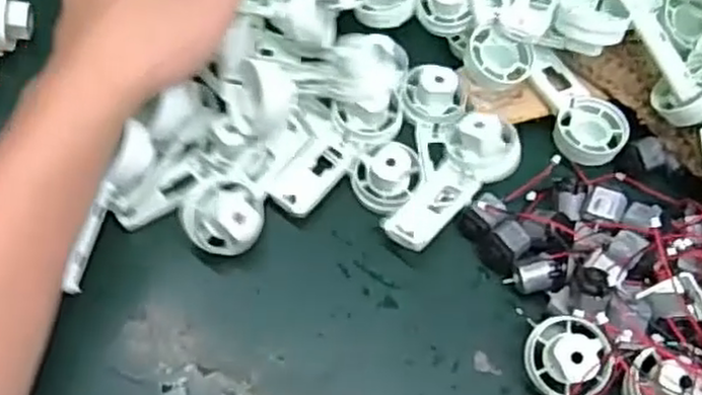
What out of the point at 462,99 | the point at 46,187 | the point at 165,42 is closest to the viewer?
the point at 46,187

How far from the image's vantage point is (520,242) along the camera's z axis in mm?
390

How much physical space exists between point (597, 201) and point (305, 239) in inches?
6.21

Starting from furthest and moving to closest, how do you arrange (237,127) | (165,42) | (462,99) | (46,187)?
(462,99)
(237,127)
(165,42)
(46,187)

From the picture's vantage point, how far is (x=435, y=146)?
0.429 meters

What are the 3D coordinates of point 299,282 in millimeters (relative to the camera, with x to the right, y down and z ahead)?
(-27, 45, 390)

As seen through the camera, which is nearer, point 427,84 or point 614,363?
point 614,363

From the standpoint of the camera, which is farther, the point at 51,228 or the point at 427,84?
the point at 427,84

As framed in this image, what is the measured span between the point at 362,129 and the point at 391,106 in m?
0.021

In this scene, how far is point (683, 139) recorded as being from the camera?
0.419m

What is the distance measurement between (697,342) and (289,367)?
193 millimetres

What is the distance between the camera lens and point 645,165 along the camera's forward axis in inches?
16.61

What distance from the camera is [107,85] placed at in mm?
332

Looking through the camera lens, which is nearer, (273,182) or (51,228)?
(51,228)

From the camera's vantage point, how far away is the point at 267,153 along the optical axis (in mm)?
408

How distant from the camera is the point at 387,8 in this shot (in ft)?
1.454

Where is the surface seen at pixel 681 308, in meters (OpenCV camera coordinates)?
(0.156, 0.052, 0.346)

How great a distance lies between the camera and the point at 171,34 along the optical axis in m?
0.352

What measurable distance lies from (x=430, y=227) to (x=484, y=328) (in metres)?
0.059

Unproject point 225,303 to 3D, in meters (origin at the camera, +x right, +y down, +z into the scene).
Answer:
(-0.065, 0.055, 0.382)

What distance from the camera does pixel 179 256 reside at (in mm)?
393

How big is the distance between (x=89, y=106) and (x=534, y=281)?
0.231 m

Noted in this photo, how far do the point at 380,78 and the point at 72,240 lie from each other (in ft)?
0.600
